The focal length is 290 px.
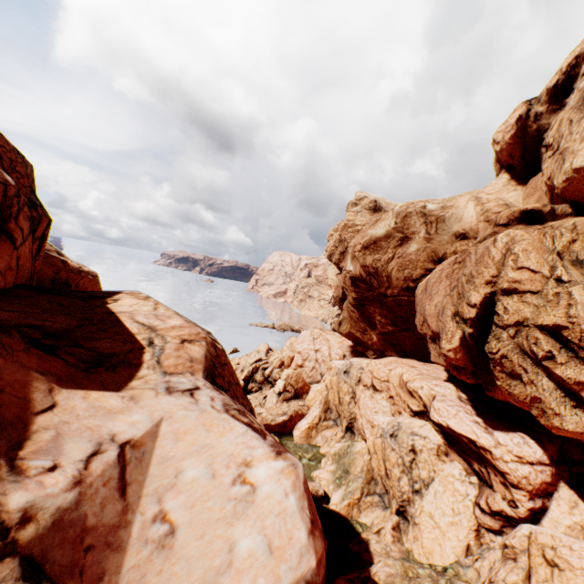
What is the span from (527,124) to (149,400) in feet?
83.8

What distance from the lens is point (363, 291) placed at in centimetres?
2806

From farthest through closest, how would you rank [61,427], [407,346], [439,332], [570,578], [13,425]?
[407,346]
[439,332]
[570,578]
[61,427]
[13,425]

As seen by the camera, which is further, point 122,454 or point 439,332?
point 439,332

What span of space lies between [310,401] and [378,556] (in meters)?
19.0

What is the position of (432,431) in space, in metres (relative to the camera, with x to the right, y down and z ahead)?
(9.52, 9.40, 19.72)

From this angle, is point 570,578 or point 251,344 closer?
point 570,578

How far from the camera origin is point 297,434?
104 feet

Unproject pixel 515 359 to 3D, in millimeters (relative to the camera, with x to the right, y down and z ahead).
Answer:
(9652, 2941, 12633)

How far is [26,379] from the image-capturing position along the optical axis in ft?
25.1

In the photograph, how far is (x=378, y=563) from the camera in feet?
46.3

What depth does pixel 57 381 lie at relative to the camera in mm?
8328

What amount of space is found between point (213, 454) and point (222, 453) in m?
0.24

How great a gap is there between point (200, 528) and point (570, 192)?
66.6ft

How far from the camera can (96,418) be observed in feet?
25.6

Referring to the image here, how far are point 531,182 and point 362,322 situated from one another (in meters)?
17.4

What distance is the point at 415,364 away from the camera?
24953mm

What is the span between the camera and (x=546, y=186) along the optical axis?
670 inches

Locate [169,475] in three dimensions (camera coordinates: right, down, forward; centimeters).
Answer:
(-320, 480, 762)

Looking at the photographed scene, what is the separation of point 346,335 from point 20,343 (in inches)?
1127

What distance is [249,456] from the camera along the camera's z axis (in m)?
8.72

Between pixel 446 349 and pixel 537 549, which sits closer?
pixel 537 549

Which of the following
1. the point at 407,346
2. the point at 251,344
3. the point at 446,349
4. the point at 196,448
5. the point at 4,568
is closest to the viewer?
the point at 4,568
